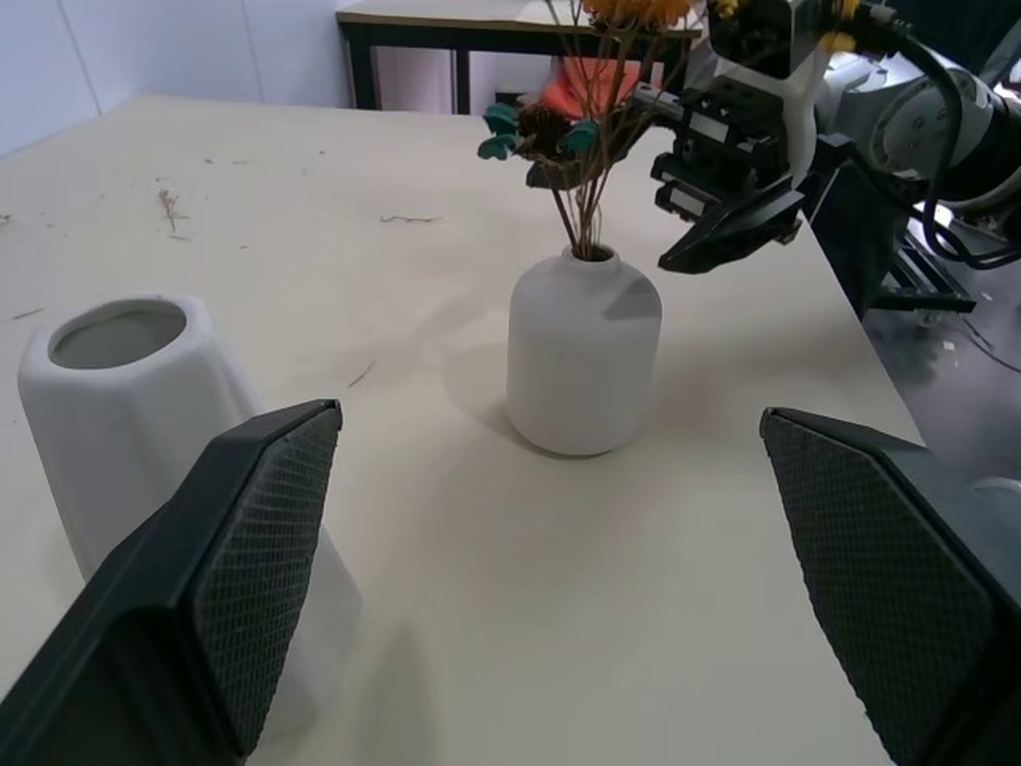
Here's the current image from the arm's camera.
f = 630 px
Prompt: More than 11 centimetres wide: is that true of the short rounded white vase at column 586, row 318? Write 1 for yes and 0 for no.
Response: 0

